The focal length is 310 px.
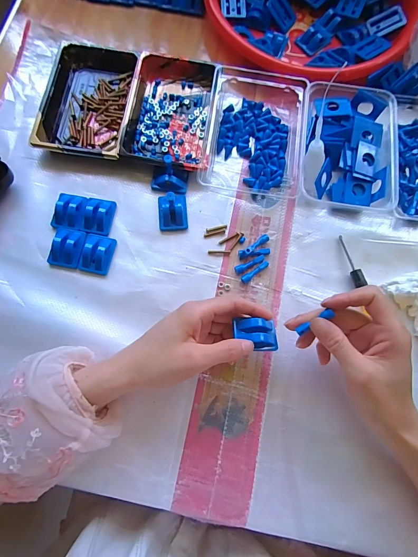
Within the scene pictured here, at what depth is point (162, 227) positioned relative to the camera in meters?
0.370

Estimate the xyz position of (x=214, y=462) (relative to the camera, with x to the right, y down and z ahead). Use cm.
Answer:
(0.6, 18.3, 31.0)

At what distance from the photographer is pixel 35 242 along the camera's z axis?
1.198ft

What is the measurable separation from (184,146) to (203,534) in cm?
48.9

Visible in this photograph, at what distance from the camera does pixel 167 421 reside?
0.321m

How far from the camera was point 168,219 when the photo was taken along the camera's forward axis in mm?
368

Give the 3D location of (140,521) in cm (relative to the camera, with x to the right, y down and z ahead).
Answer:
(-7.7, 27.2, 34.9)

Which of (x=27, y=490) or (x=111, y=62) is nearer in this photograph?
(x=27, y=490)

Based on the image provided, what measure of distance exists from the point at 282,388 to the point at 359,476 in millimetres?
111

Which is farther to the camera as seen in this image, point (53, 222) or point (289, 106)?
point (289, 106)

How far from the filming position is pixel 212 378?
13.13 inches

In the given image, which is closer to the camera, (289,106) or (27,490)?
(27,490)

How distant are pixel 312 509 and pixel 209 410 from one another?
0.137 meters

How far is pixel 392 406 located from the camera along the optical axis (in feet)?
0.855

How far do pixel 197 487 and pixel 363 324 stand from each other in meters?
0.225

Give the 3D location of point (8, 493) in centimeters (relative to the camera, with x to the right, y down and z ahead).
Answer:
(-16.0, 17.2, 24.9)

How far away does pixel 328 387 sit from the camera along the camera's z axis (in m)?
0.334

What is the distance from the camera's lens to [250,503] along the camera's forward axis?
303 mm

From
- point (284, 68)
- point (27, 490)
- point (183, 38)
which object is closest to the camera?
point (27, 490)

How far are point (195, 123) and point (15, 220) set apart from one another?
25.5 cm

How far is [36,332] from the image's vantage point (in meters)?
0.335

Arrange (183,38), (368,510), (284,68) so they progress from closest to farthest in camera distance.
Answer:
(368,510) → (284,68) → (183,38)

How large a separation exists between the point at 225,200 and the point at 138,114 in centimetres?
16.2
